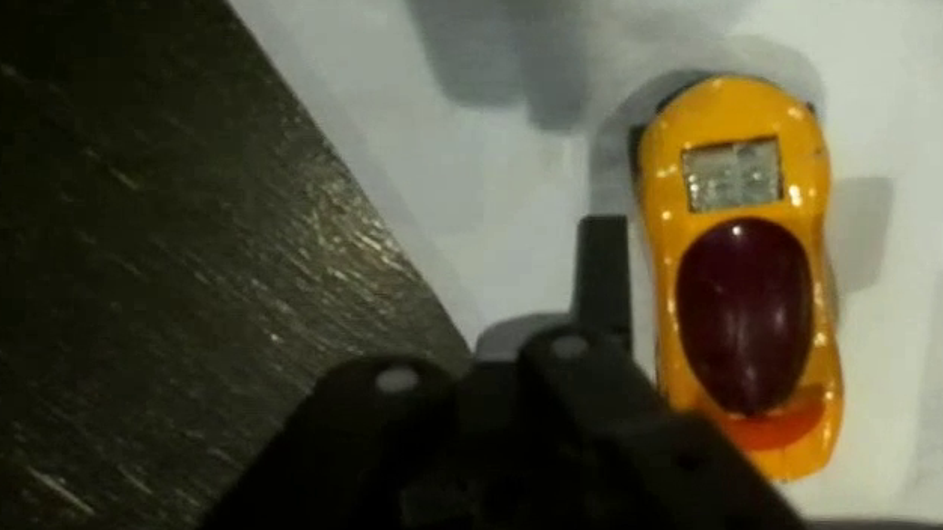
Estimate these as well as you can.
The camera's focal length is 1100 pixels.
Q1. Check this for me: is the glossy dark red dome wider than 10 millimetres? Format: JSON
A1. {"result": true}

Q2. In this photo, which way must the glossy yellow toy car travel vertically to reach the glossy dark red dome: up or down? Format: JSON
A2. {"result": "down"}

